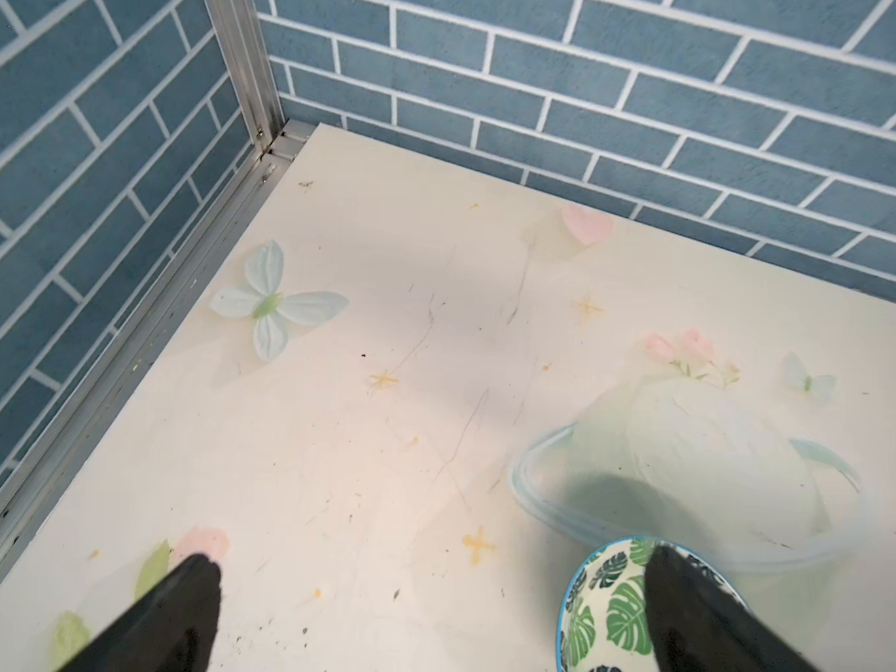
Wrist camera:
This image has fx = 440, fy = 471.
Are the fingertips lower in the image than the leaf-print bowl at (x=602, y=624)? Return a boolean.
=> False
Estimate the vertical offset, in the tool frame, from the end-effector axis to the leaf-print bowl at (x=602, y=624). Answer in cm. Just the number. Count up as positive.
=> -21
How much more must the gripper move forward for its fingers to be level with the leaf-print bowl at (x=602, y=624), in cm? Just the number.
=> 10
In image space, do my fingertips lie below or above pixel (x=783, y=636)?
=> Above
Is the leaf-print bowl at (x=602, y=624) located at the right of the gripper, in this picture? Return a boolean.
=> True
